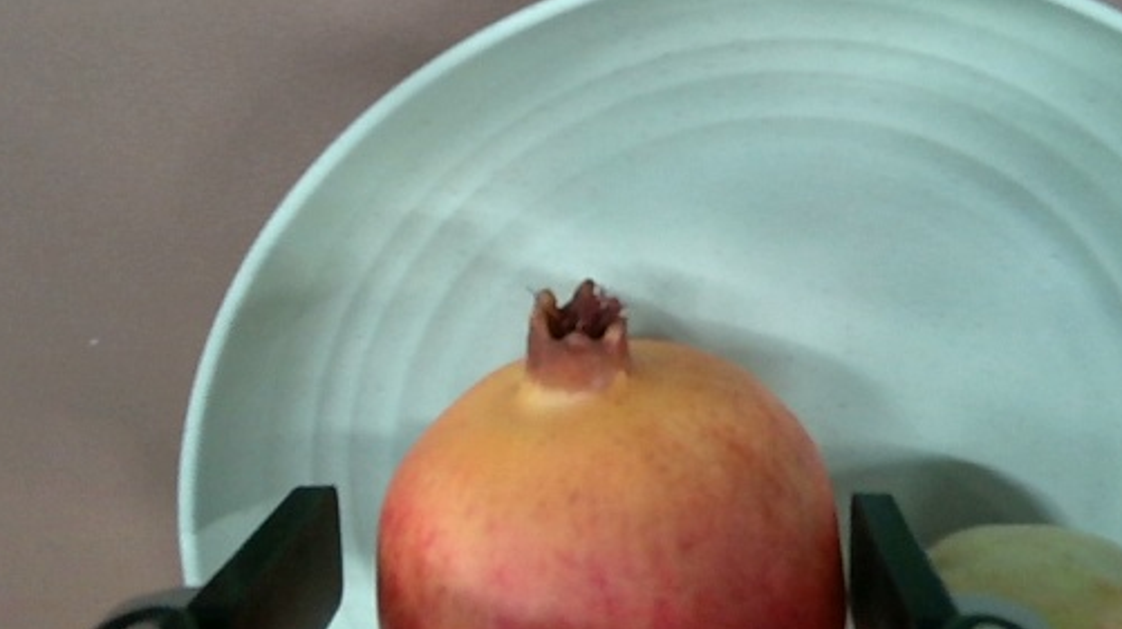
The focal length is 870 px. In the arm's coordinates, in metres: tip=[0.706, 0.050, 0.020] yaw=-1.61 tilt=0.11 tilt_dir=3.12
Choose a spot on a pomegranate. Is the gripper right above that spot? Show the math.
Pomegranate: at (605, 551)
Going straight down, the gripper lands at: (607, 460)
Error right in the picture ≈ 0.003 m
Error up in the picture ≈ 0.022 m, ignoring height (the point only appears below the landing spot because of the viewpoint)
Picture right, in the arm's axes = (cos(yaw), sin(yaw)) = (cos(-1.61), sin(-1.61)) = (-0.039, -0.999)
Picture up, in the arm's axes = (-sin(yaw), cos(yaw)) = (0.999, -0.039)
Move = error right · picture right + error up · picture up = 0.003 · (-0.039, -0.999) + 0.022 · (0.999, -0.039) = (0.022, -0.004) m
Target = tip + move = (0.706, 0.050) + (0.022, -0.004) = (0.728, 0.046) m
Length of the move = √(0.022² + (-0.004)²) = 0.022 m
Lined up (within 0.02 m)? 0.022 ≥ 0.02, so no
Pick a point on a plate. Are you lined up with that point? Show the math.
Plate: at (1040, 276)
Going straight down, the gripper lands at: (607, 460)
Error right in the picture ≈ 0.086 m
Error up in the picture ≈ 0.040 m
Picture right, in the arm's axes = (cos(yaw), sin(yaw)) = (cos(-1.61), sin(-1.61)) = (-0.039, -0.999)
Picture up, in the arm's axes = (-sin(yaw), cos(yaw)) = (0.999, -0.039)
Move = error right · picture right + error up · picture up = 0.086 · (-0.039, -0.999) + 0.040 · (0.999, -0.039) = (0.037, -0.087) m
Target = tip + move = (0.706, 0.050) + (0.037, -0.087) = (0.743, -0.037) m
Length of the move = √(0.037² + (-0.087)²) = 0.095 m
Lined up (within 0.02 m)? 0.095 ≥ 0.02, so no
